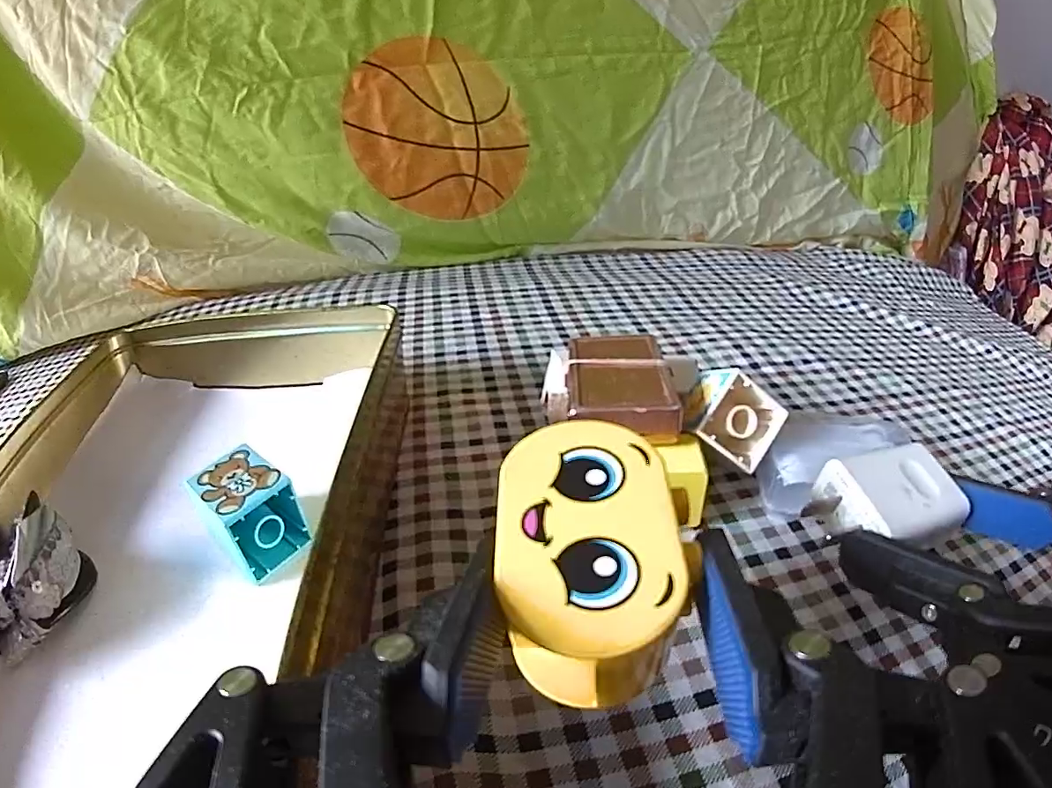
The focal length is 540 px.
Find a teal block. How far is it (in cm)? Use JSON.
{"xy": [251, 515], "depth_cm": 15.2}
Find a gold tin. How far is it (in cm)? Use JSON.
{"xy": [335, 510], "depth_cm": 13.9}
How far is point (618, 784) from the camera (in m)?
0.12
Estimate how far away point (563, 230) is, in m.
0.47
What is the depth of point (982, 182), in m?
0.63
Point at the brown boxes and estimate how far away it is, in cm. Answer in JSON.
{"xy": [617, 390], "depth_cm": 21.0}
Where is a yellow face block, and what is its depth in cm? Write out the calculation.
Pixel: (585, 555)
Endpoints: (495, 584), (679, 542)
Size in pixels = √((679 - 495)² + (584 - 542)²) = 189 px
Physical size ≈ 3.7 cm
Distance = focal length · physical size / size in pixels = 540 · 3.7 / 189 = 10.6 cm
